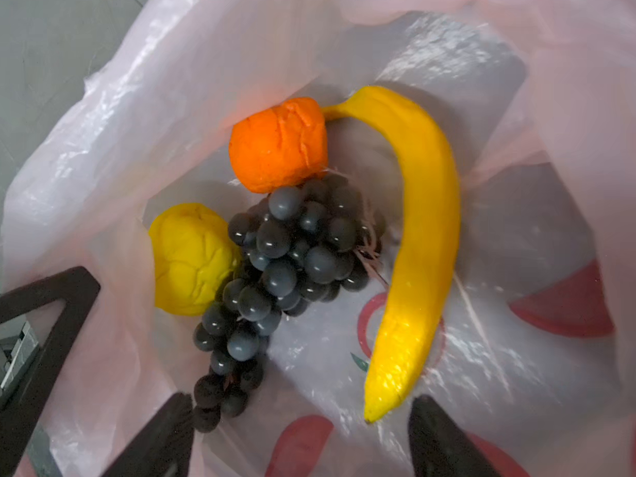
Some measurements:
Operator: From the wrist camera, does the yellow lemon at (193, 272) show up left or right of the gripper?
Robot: left
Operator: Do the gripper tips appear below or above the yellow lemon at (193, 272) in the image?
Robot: below
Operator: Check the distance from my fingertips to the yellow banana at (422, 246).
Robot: around 4.4 inches
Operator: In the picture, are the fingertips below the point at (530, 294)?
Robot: yes
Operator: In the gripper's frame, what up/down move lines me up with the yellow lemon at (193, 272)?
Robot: 1.7 inches down
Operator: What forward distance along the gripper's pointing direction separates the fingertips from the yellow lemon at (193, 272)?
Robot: around 4.7 inches
